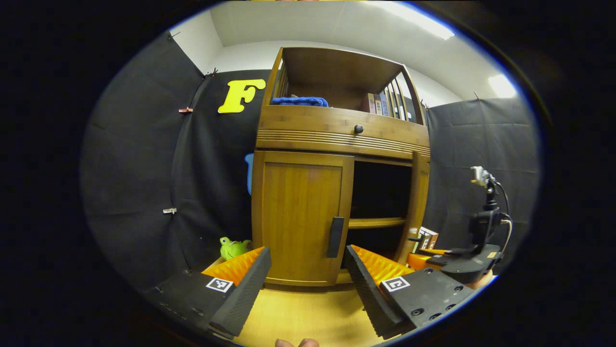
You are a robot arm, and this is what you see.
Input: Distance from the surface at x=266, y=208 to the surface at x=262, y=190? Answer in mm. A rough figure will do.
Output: 61mm
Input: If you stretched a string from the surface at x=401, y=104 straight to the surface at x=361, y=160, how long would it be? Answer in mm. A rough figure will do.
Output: 514mm
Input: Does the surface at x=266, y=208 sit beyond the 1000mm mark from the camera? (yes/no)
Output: No
